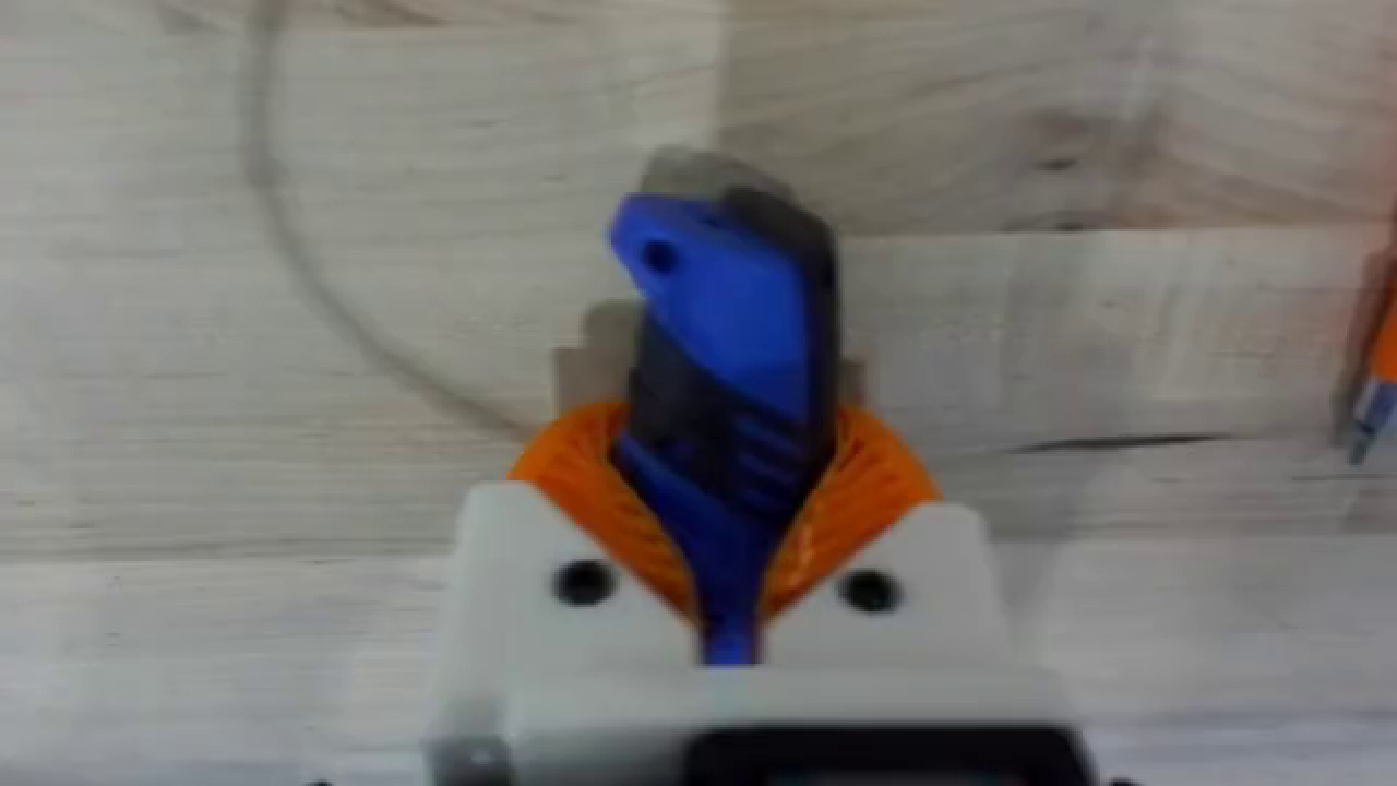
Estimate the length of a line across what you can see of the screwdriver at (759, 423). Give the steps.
Real size ≈ 4.7 cm
Opposite edges: (625, 425), (836, 423)
Size in pixels = √((836 − 625)² + (425 − 423)²) = 211 px
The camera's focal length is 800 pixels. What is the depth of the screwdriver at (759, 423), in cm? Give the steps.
Distance = focal length × real size ÷ size in pixels = 800 × 4.7 ÷ 211 = 17.8 cm
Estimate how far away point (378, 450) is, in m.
0.21
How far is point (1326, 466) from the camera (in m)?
0.22
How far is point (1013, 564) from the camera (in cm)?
23.4
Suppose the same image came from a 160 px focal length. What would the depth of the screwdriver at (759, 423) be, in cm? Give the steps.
Distance = focal length × real size ÷ size in pixels = 160 × 4.7 ÷ 211 = 3.6 cm
